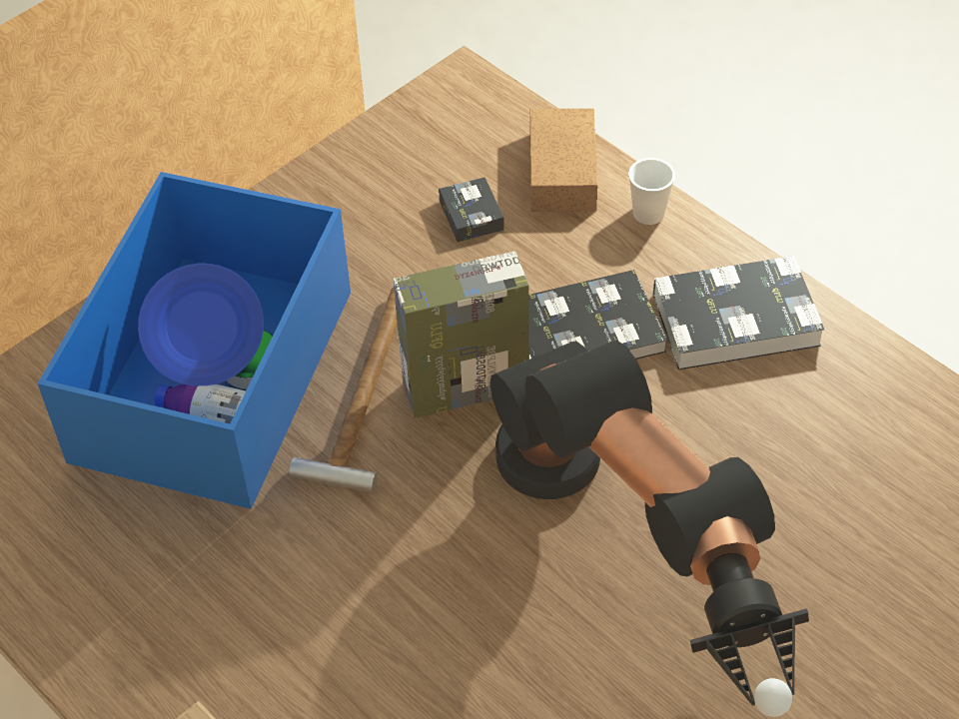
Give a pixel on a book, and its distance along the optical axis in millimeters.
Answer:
(737, 313), 2342 millimeters

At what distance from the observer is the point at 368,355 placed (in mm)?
2330

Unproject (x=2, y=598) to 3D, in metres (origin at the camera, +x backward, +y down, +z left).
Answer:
(-2.129, 0.295, 0.589)

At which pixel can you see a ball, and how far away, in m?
(773,697), 1.805 m

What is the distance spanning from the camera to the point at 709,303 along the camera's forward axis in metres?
2.354

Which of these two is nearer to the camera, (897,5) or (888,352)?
(888,352)

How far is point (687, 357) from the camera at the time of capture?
2313 millimetres

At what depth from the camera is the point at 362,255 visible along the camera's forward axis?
247.3 centimetres

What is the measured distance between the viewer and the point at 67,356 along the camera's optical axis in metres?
2.171

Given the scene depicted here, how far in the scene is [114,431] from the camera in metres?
2.157

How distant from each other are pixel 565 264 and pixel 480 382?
27.7 cm

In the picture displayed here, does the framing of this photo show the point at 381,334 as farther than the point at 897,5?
No

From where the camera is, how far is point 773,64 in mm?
3613

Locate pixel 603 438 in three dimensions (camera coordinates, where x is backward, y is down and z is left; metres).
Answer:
(-1.970, 0.091, -0.142)

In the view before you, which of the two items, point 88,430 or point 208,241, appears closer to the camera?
point 88,430

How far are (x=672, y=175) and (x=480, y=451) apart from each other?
0.509 meters

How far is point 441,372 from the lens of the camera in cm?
222.9

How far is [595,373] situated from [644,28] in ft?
6.192

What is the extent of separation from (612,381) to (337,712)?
1.658 feet
